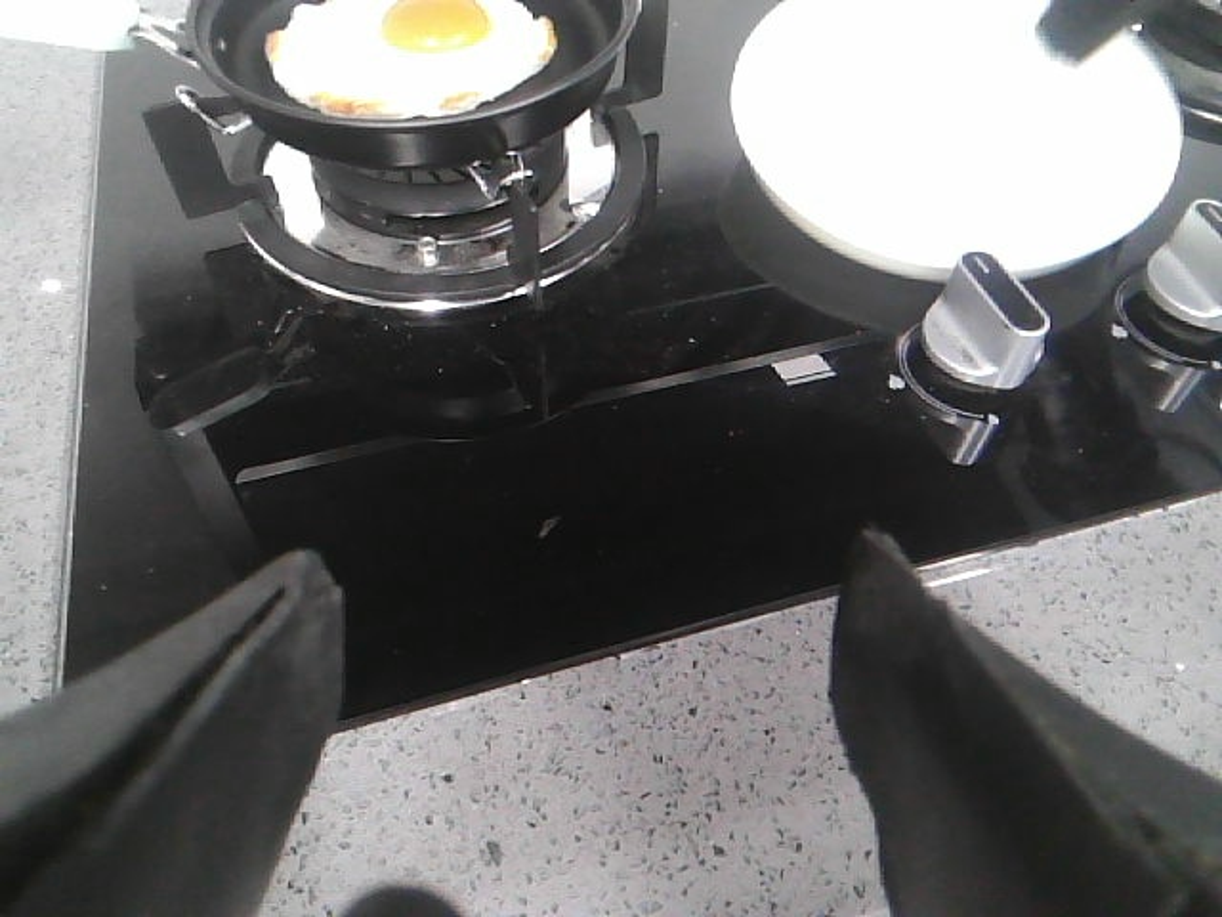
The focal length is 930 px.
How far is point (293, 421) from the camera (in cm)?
33.0
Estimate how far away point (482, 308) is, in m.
0.362
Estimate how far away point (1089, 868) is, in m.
0.067
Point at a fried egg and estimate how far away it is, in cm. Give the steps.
Pixel: (358, 58)
Edge pixels: (268, 59), (550, 59)
Size in pixels = 550 - 268 = 282 px
Real size: about 10.5 cm
Depth = focal length * real size / size in pixels = 930 * 10.5 / 282 = 34.6 cm
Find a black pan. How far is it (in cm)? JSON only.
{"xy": [226, 29], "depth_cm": 35.6}
